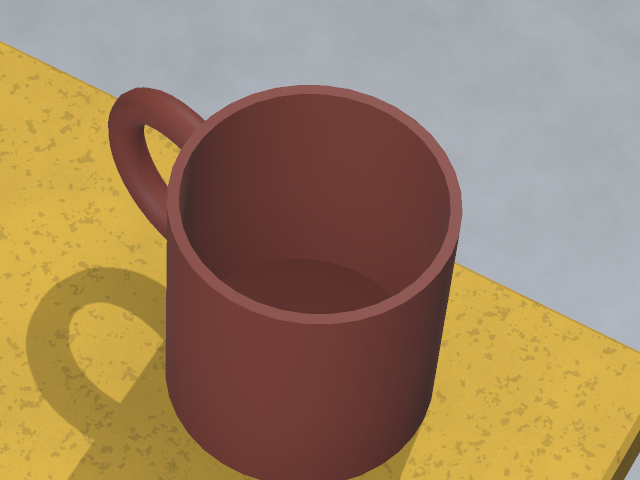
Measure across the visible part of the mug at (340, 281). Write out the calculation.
Real span: about 7.3 cm
Edges: (166, 284), (451, 280)
Span in pixels = sqrt((451 - 166)^2 + (284 - 280)^2) = 285 px
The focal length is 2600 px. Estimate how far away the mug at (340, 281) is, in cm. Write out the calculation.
Depth = focal length * real span / span in pixels = 2600 * 7.3 / 285 = 66.6 cm
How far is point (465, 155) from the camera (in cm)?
178.9
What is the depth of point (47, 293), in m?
0.73
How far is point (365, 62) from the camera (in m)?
1.83
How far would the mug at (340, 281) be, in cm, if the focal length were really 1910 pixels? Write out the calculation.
Depth = focal length * real span / span in pixels = 1910 * 7.3 / 285 = 48.9 cm
